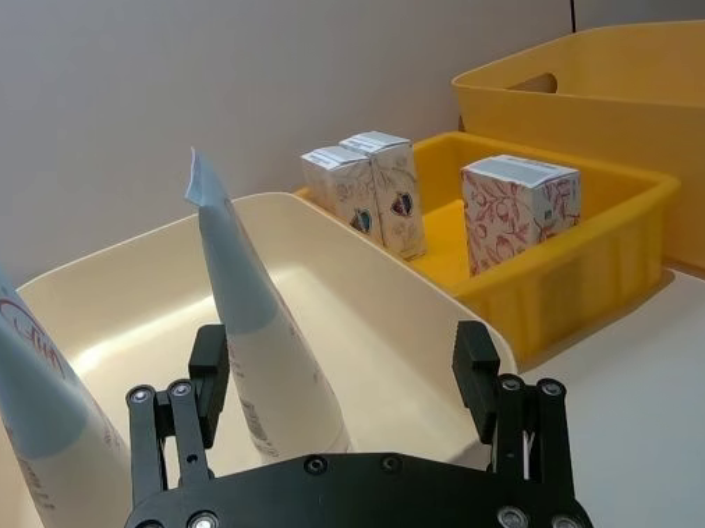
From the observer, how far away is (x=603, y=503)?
0.250 meters

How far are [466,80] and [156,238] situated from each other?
1.059 feet

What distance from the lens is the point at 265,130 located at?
0.471 meters

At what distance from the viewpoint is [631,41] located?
0.546 metres

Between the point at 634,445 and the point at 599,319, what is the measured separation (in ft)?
0.321

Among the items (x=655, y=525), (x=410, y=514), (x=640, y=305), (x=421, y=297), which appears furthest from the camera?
(x=640, y=305)

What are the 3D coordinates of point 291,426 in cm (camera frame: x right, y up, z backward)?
(-2.7, -7.3, -24.7)

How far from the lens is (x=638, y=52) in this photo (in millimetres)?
545

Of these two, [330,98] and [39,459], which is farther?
[330,98]

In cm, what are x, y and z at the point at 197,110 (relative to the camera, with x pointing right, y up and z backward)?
(-12.8, 12.6, -44.0)

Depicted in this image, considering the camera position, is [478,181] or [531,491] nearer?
[531,491]

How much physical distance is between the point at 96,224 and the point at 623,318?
1.290ft

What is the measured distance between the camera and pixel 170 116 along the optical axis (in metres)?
0.432

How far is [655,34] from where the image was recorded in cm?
52.3

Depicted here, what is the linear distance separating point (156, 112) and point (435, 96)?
10.33 inches

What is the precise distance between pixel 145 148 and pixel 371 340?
0.238m

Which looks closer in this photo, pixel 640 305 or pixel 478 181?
pixel 478 181

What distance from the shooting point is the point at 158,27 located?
40.5 centimetres

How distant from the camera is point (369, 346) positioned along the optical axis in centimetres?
37.4

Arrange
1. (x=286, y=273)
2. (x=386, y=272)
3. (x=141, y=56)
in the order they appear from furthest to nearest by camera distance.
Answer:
(x=286, y=273) > (x=141, y=56) > (x=386, y=272)

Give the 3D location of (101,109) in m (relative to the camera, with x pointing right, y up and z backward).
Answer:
(-0.194, 0.120, -0.408)

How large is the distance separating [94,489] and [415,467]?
0.134 metres

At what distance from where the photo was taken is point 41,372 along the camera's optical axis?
17.7 cm
